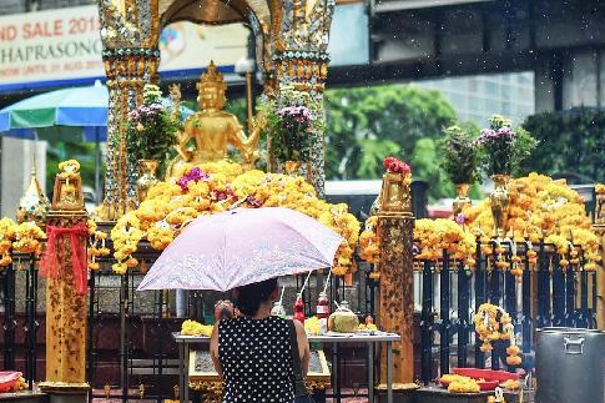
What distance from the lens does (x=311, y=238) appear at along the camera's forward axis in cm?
886

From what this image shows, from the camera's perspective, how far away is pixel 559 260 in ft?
42.3

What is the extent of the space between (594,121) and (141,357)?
21277mm

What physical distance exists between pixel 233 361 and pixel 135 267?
10.3 ft

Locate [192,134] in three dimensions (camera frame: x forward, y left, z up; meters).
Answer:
(16.38, 1.29, 0.79)

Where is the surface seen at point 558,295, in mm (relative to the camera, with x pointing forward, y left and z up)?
(12925, -2336, -857)

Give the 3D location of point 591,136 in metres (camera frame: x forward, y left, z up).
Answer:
(31.51, -6.43, 1.44)

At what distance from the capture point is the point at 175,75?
120 feet

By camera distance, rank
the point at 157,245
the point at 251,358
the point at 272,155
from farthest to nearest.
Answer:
the point at 272,155 > the point at 157,245 > the point at 251,358

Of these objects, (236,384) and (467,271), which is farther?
(467,271)

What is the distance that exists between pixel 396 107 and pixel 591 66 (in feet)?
92.6

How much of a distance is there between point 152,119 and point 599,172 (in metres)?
17.7

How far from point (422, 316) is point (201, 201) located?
7.01 feet

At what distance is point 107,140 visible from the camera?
53.1 feet

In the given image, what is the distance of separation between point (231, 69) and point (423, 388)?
25160mm

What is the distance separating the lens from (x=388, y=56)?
34545mm

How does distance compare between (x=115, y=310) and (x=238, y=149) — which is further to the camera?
(x=238, y=149)

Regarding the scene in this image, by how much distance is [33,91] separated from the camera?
3978 cm

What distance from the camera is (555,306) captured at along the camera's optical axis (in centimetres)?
1287

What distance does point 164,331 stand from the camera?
39.5ft

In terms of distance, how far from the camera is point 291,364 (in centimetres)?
849

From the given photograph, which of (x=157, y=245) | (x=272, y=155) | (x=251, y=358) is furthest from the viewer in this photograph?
(x=272, y=155)
